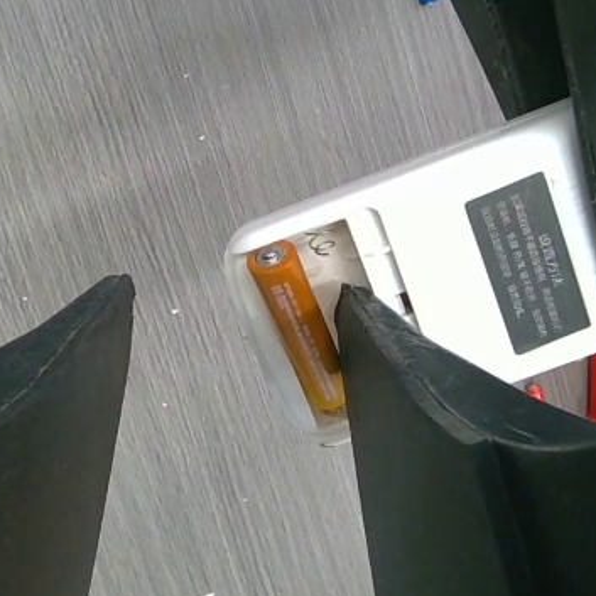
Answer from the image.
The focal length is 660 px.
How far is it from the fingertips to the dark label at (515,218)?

Approximately 2.4 in.

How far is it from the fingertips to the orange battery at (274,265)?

Approximately 0.7 in.

